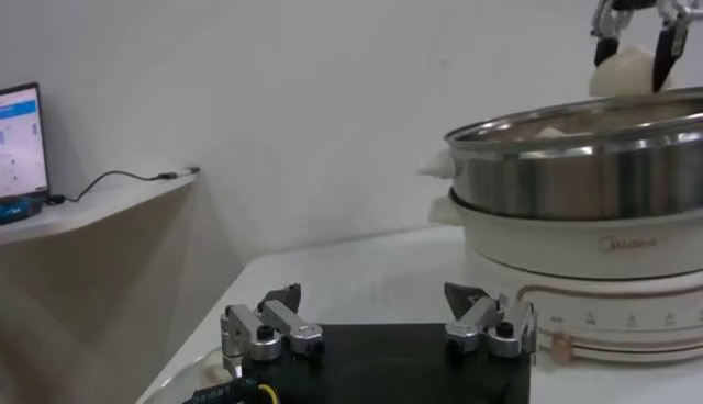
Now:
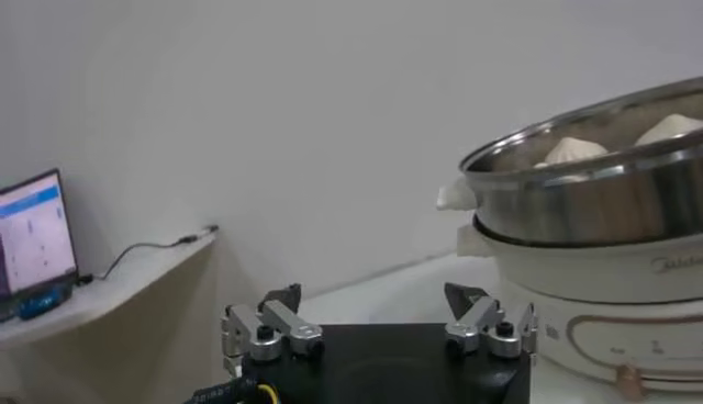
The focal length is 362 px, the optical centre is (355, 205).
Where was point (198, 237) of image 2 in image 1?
[177, 176]
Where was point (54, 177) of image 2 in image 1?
[33, 91]
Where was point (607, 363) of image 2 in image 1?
[546, 330]
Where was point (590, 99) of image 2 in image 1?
[579, 101]
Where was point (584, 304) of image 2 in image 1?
[536, 275]
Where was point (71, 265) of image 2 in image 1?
[43, 183]
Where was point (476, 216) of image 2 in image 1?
[452, 189]
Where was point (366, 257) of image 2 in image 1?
[341, 221]
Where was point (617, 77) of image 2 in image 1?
hidden
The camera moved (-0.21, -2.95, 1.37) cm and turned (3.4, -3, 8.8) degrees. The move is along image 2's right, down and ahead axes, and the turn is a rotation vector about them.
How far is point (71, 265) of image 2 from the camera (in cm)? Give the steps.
Same point in image 1: (43, 183)
Lens distortion: small
With the camera's turn undone = (43, 183) rotated by (-3.4, 3, -8.8) degrees = (76, 250)
Shift in y = 250 − 265 = -15 px
Pixels from centre = 250 − 205 = 45 px
Depth = (focal length × move down − pixels from centre × move ahead) ÷ shift = (362 × (-2.95) − 45 × 1.37) ÷ (-15) = (-1067.9 − 61.65) ÷ (-15) = -1129.55 ÷ (-15) = 75.3 cm
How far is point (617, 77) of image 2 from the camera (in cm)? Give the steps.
Same point in image 1: hidden, so can't triangulate
Estimated depth ≈ 65.6 cm
